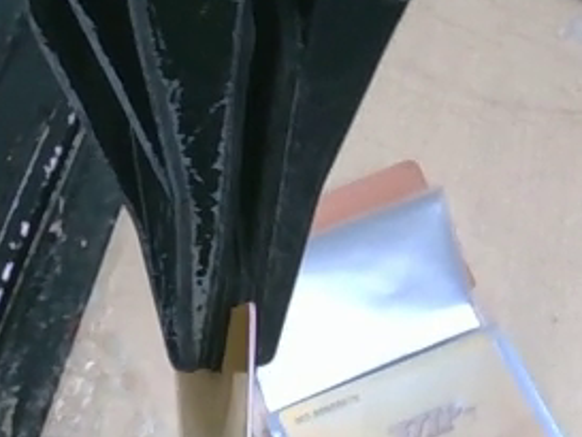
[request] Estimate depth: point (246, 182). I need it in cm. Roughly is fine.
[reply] ~15cm.
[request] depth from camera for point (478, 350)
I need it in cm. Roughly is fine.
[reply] ~35cm.
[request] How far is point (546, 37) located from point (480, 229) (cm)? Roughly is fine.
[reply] ~11cm.
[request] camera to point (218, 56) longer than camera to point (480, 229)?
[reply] No.
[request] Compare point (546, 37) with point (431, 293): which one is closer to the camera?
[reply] Point (431, 293).
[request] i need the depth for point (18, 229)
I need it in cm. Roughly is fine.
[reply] ~39cm.
